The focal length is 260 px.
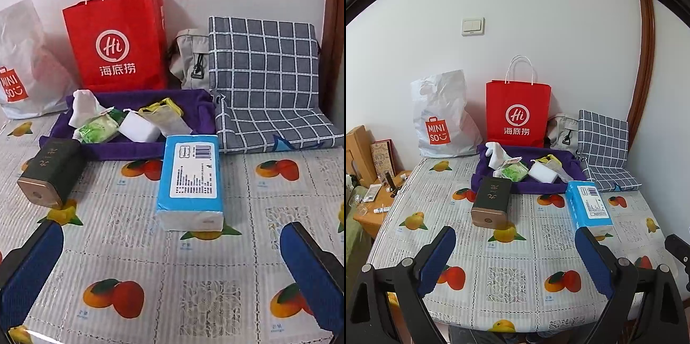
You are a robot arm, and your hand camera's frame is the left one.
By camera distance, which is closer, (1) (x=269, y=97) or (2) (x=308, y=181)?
(2) (x=308, y=181)

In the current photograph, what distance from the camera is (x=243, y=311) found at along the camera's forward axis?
0.280 meters

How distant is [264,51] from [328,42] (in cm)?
28.2

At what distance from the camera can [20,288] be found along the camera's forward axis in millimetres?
71

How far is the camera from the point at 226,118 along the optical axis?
495mm

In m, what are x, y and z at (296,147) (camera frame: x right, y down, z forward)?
(0.244, -0.044, 0.460)

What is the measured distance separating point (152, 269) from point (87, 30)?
543 mm

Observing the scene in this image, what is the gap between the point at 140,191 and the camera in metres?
0.438

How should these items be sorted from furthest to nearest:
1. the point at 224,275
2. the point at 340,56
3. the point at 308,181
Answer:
the point at 340,56, the point at 308,181, the point at 224,275

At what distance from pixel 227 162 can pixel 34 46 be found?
0.518m

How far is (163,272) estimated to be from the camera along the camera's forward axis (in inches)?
13.01

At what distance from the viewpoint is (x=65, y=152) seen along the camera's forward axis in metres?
0.427

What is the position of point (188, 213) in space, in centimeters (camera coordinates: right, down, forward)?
(2.2, 5.6, 33.7)

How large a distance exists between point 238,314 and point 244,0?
0.706m

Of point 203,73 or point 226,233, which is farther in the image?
point 203,73

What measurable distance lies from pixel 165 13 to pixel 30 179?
0.541 meters

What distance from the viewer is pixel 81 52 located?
1.875 ft

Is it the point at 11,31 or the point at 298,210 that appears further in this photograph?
the point at 11,31

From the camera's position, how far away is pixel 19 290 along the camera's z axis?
7.1 cm

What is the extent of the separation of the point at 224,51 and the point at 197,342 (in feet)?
1.730

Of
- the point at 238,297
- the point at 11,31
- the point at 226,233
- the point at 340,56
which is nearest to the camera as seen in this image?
the point at 238,297

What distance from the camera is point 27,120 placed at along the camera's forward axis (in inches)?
25.22

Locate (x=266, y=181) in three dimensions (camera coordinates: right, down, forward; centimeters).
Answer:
(16.4, 1.8, 42.6)
